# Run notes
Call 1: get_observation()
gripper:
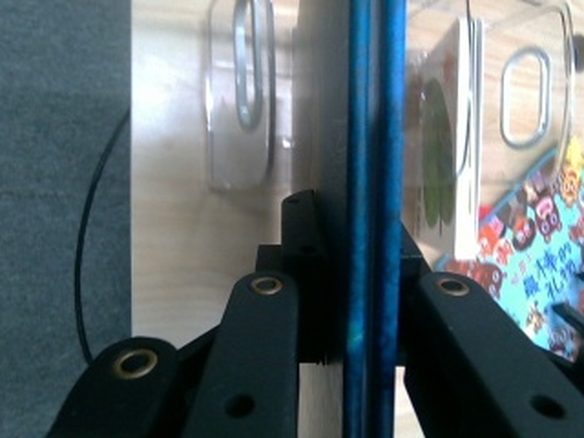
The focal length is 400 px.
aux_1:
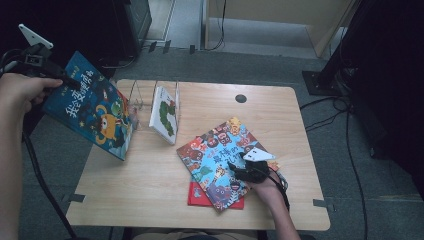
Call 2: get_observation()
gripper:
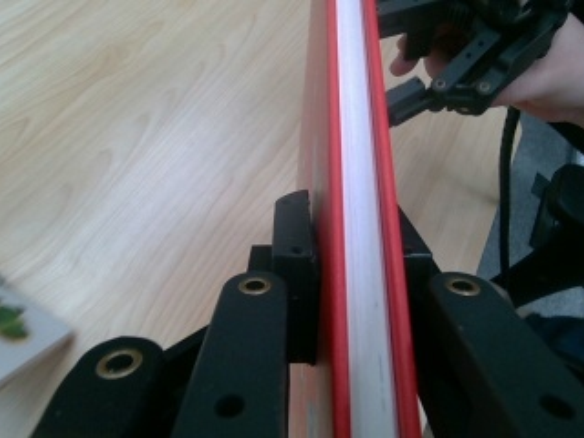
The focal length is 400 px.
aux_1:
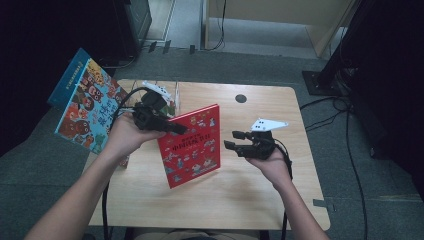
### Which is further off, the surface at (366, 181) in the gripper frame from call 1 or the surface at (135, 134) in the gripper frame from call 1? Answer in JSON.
{"result": "surface at (135, 134) in the gripper frame from call 1"}

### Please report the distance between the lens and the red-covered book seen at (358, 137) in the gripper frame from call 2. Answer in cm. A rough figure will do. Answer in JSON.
{"result_cm": 9}

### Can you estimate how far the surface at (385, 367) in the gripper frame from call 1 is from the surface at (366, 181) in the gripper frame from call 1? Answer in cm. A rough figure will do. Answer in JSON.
{"result_cm": 3}

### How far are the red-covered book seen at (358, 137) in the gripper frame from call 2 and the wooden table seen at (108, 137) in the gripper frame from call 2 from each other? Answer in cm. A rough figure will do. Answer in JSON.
{"result_cm": 30}

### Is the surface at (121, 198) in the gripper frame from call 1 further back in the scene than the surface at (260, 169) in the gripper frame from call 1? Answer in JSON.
{"result": true}

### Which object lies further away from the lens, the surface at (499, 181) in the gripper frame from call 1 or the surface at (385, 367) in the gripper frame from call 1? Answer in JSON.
{"result": "surface at (499, 181) in the gripper frame from call 1"}

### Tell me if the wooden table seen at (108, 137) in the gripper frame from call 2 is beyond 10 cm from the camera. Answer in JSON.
{"result": true}

